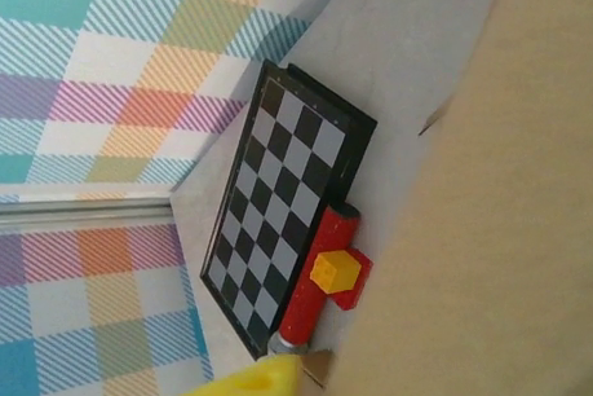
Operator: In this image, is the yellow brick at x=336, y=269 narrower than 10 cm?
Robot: Yes.
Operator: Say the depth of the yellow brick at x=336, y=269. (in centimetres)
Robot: About 53.4 cm.
